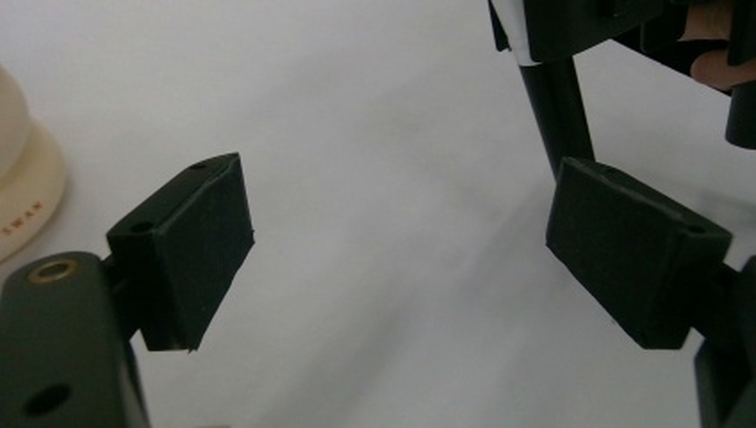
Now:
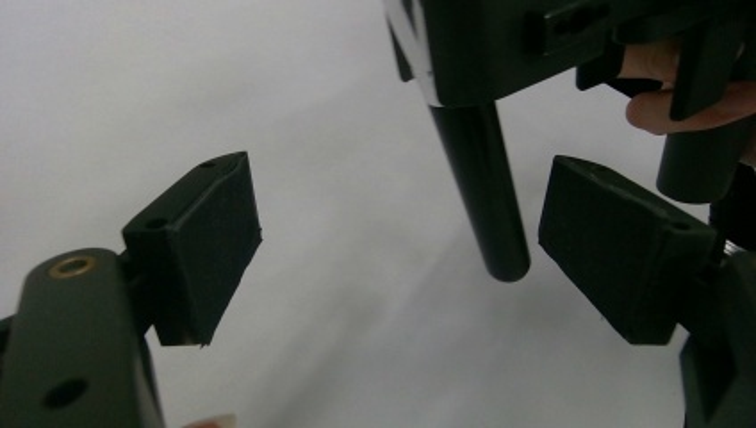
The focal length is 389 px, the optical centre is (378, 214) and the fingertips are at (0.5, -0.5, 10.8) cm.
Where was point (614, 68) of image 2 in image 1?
[677, 32]
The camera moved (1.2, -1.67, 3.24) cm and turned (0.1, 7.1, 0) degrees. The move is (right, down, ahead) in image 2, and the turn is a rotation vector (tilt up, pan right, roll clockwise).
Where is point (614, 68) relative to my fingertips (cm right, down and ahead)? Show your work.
Match in image 1: (677, 32)
Lens distortion: too large to triangulate
Estimated depth: about 13.5 cm
Right of the camera = (x - centre x) * depth / focal length = (614 - 378) * 13.5 / 389 = 8.2 cm
Down from the camera = (y - centre y) * depth / focal length = (68 - 214) * 13.5 / 389 = -5.1 cm
From the fingertips = (right, down, depth) - fingertips = (8.2, -5.1, 13.5) - (0.5, -0.5, 10.8) = (7.7, -4.6, 2.7) cm
Between the fingers? no
